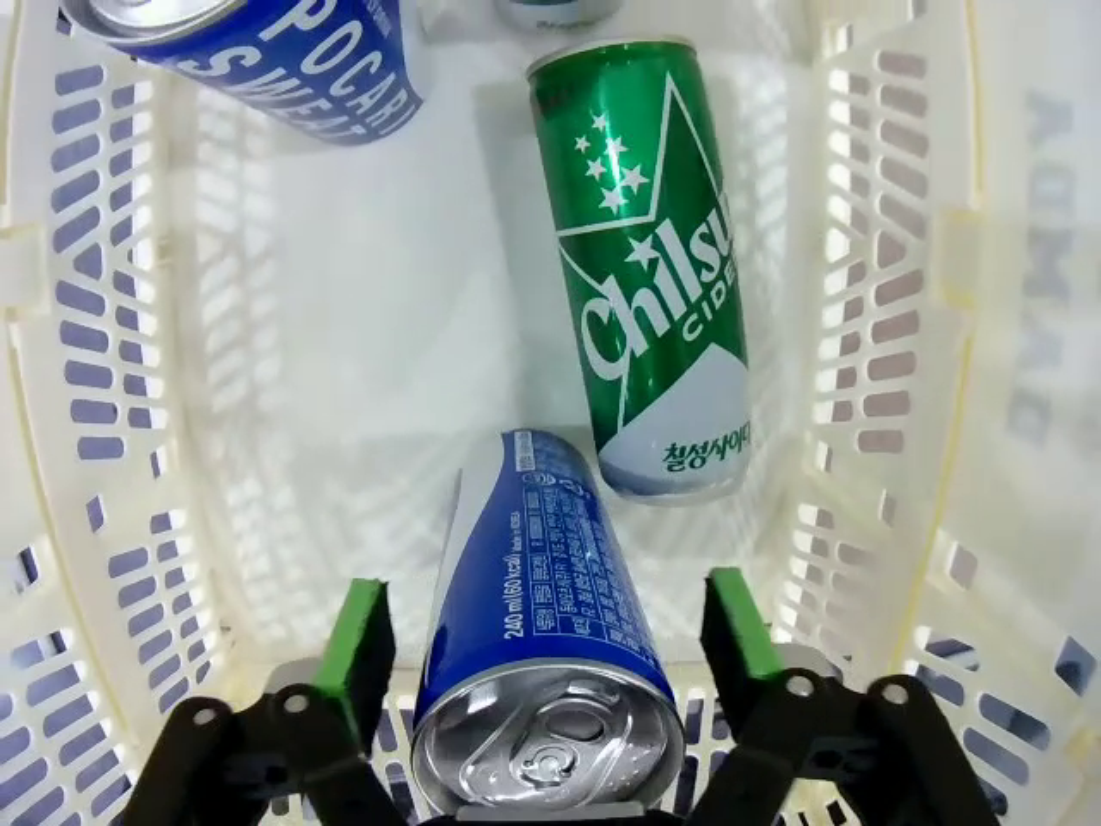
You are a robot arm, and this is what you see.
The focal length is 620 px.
Determine whether the green can @ (x=656, y=276) is narrower than 9 cm.
=> yes
Work out how far the Shopping basket is from the camera's viewpoint.
=> roughly 16.8 cm
Compute the depth of the green can @ (x=656, y=276) in camera coordinates.
=> roughly 14.7 cm
